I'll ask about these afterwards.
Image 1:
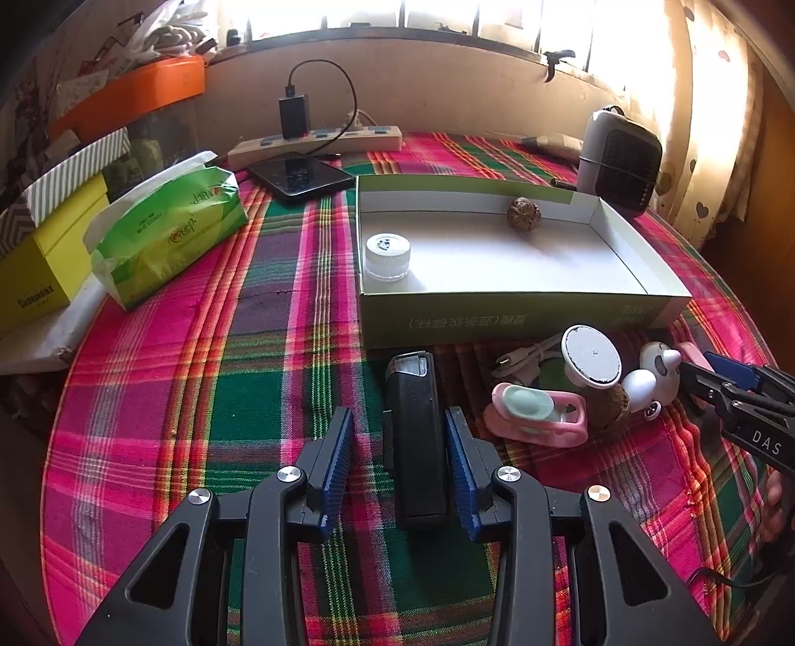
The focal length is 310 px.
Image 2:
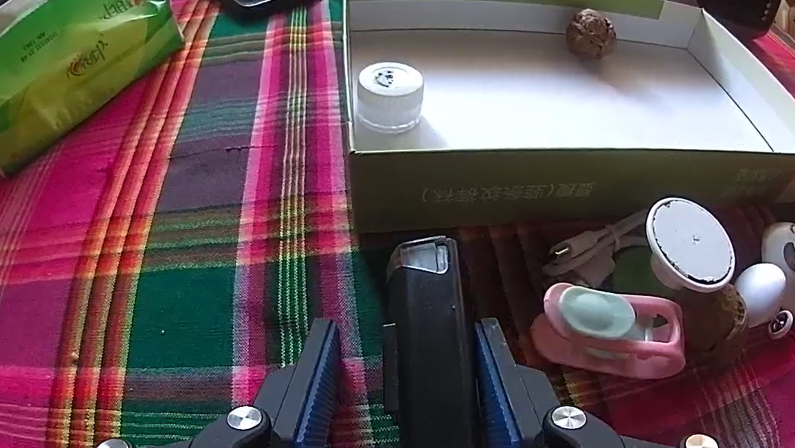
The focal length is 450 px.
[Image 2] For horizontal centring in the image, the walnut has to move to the left.
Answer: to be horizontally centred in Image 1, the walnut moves left.
